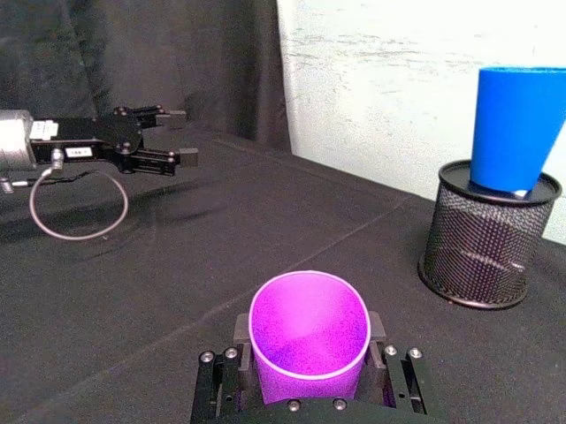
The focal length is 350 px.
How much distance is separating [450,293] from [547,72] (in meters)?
0.173

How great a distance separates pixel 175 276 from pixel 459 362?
242 mm

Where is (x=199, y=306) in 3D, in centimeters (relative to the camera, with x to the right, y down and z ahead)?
(-6.9, 7.8, 28.9)

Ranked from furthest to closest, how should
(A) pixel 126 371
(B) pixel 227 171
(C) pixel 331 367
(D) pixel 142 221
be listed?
(B) pixel 227 171
(D) pixel 142 221
(A) pixel 126 371
(C) pixel 331 367

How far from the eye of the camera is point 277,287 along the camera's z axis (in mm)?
163

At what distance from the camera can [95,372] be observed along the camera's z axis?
23.3 centimetres

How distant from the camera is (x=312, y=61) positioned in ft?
2.981

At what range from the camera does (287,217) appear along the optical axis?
1.399 ft

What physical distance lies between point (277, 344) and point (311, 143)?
2.900ft

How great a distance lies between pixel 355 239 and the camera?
0.378 meters

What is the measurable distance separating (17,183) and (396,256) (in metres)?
0.393

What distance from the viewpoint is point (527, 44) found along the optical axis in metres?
0.541

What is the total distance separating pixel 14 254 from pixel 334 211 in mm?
359

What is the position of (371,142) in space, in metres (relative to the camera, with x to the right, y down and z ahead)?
(0.216, -0.169, 0.839)

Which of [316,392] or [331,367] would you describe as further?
[331,367]

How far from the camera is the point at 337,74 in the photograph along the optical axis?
2.815 ft

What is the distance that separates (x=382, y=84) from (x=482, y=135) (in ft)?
1.873

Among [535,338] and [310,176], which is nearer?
[535,338]

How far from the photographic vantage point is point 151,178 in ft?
1.825

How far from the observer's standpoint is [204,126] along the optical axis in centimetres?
86.8

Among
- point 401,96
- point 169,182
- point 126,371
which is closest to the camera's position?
point 126,371

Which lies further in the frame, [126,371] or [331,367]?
[126,371]

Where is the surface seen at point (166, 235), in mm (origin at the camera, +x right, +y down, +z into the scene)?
(-131, 26, 394)
